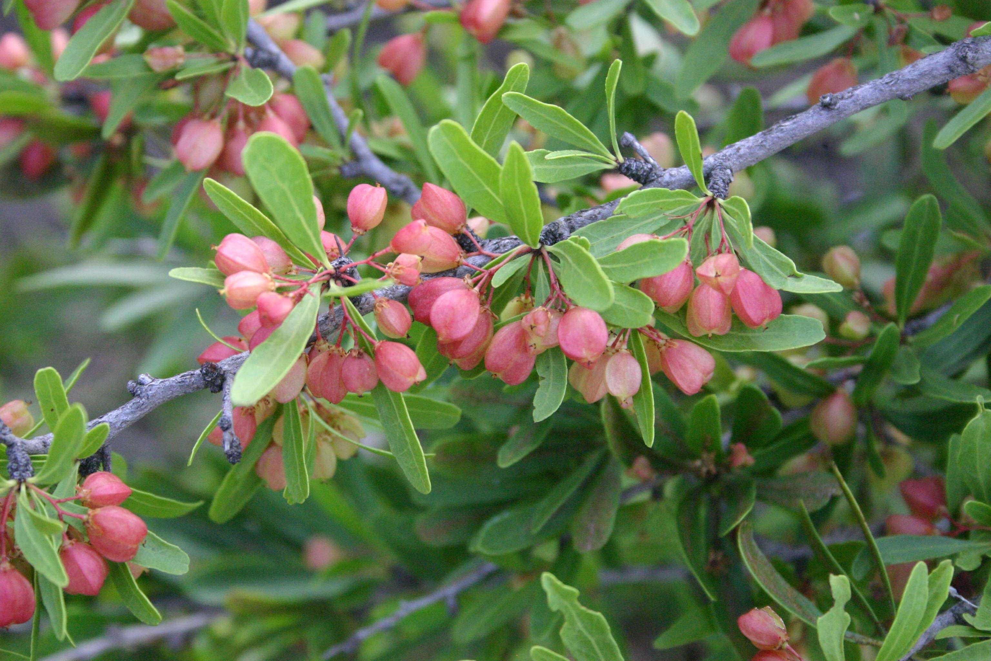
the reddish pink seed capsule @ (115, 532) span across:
0.01 m
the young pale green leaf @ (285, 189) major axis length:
0.03 m
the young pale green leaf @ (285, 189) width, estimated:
0.01 m
